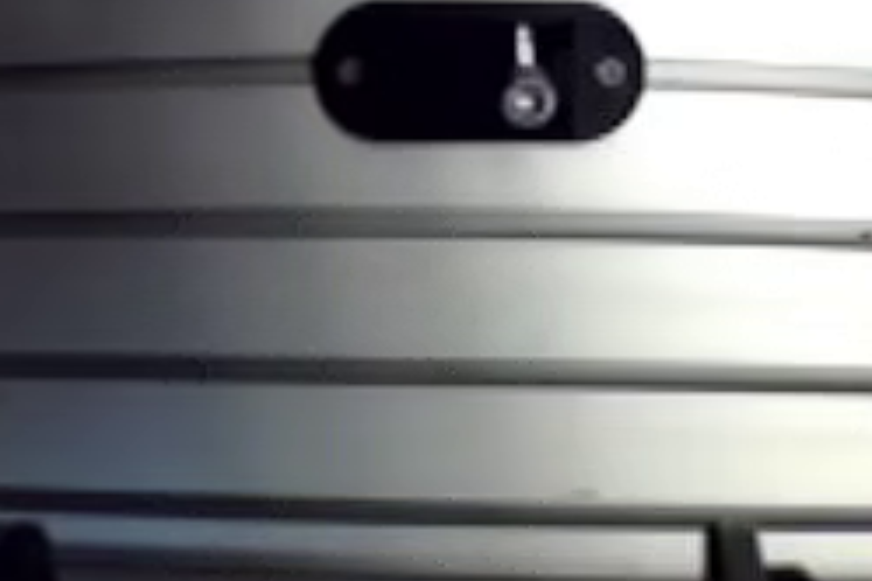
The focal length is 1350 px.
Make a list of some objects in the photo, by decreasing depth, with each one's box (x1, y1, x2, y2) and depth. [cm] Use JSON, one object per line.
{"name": "black oval plate", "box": [312, 0, 644, 144], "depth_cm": 40.5}
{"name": "metal bolt", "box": [501, 70, 560, 130], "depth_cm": 38.9}

